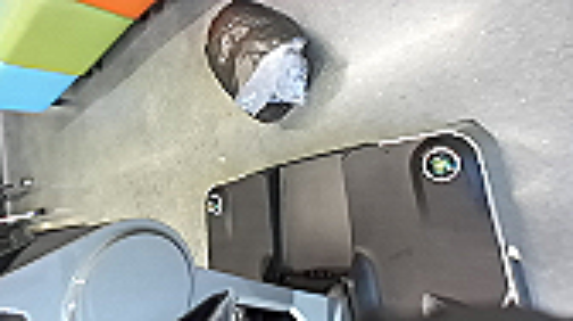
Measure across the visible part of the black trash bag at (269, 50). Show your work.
Actual size ~ 24.9 cm
Edge pixels: (224, 82), (300, 30)
Size in the image = sqrt((300 - 224)**2 + (82 - 30)**2) = 92 px
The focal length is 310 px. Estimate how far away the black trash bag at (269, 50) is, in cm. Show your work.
Depth = focal length * actual size / size in the image = 310 * 24.9 / 92 = 83.9 cm
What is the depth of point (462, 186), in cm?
46.7
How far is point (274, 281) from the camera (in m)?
0.661
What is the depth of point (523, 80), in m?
0.653
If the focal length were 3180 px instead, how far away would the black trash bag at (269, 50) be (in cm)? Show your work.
Depth = focal length * actual size / size in the image = 3180 * 24.9 / 92 = 860.7 cm
